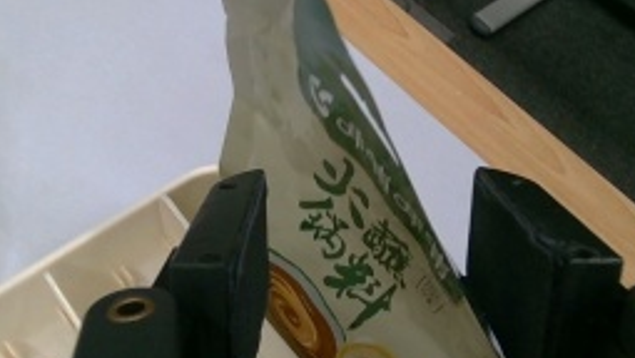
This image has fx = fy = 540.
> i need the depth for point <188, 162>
28.3 cm
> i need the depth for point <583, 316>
7.3 cm
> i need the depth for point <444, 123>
34.4 cm
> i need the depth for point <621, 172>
127.0 cm
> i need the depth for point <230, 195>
9.3 cm
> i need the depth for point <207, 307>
7.1 cm
